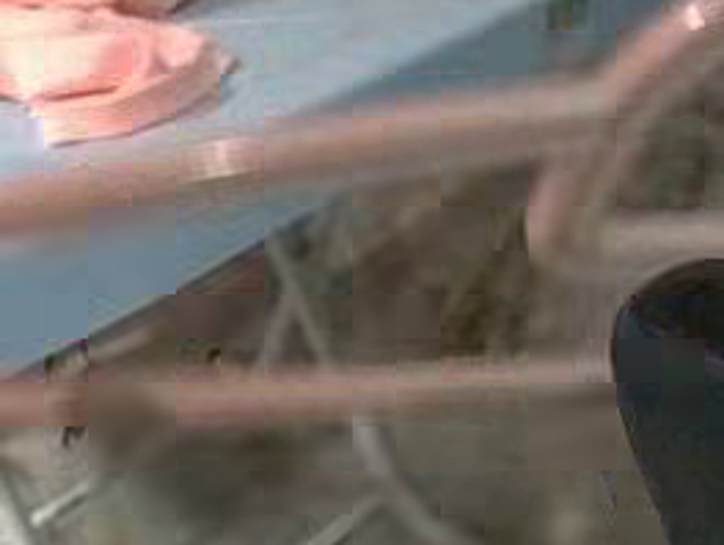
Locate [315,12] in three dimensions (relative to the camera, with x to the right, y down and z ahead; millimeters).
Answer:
(-18, -100, 429)

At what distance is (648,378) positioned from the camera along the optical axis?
9.9 cm

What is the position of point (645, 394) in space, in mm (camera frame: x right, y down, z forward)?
(24, 10, 100)

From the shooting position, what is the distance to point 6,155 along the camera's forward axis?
1.170ft

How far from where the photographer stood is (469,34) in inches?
16.04

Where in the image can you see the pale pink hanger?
[450, 141]

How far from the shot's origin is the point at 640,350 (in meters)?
0.100

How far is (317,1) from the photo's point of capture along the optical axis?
440mm

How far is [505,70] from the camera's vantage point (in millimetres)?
427

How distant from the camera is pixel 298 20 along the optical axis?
16.71 inches

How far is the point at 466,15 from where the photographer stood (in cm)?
41.9
